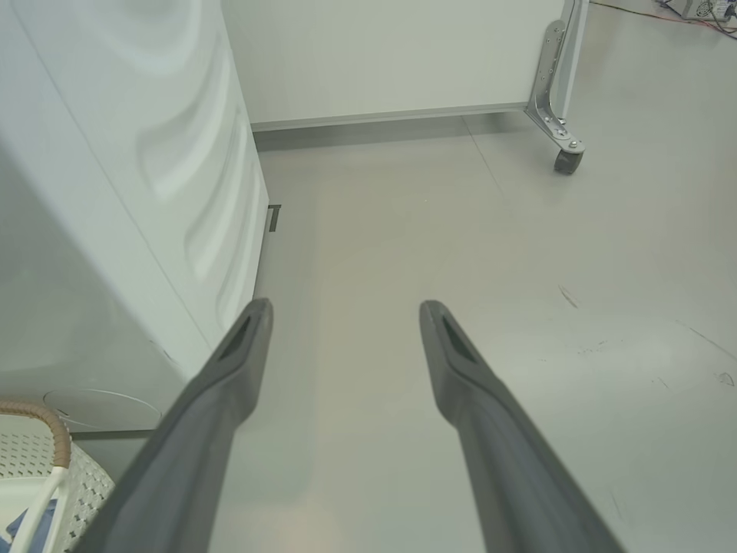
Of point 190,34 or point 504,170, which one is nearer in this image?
point 190,34

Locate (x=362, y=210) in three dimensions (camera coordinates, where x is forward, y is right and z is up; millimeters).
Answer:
(709, -13, 124)

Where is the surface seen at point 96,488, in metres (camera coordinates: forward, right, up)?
(0.298, -0.235, -0.184)

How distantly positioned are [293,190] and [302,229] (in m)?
0.127

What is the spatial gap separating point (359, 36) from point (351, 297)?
1.633 ft

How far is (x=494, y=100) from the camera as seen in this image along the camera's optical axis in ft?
2.721

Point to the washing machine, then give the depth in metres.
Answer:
(71, 193), 0.190 metres

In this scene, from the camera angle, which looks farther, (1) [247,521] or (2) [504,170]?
(2) [504,170]

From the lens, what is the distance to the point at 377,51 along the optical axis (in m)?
0.721

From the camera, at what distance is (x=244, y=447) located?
411 millimetres

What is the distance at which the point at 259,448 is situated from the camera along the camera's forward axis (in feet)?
1.350

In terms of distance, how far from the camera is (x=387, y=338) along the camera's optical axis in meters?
0.515

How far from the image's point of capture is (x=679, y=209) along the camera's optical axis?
0.699 metres

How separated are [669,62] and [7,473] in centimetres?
178.1

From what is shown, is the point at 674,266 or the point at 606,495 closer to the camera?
the point at 606,495

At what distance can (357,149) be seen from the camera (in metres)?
0.867

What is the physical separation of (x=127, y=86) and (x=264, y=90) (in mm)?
556

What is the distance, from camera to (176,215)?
312mm
